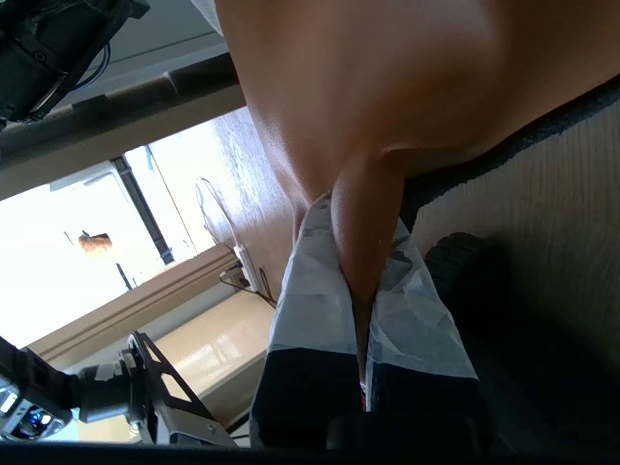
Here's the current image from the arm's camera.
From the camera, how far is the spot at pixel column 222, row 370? 1.38 metres
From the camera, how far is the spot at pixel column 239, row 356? 1.44 metres
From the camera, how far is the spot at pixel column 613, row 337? 0.49 metres
